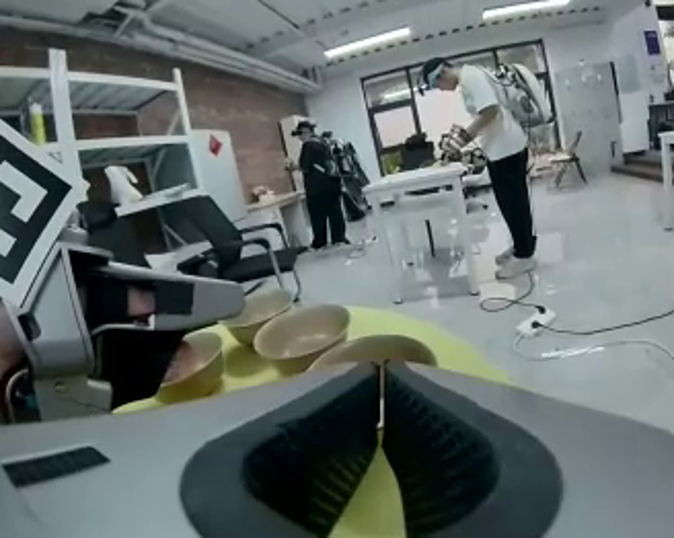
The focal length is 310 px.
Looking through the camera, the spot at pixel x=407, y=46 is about 4.1m away.
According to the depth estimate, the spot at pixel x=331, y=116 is 5.0m from the camera.
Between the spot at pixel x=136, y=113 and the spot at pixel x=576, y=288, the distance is 3.6m.
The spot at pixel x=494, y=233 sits 2.7m from the camera.
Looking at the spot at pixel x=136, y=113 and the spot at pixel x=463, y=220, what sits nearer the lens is the spot at pixel x=463, y=220.
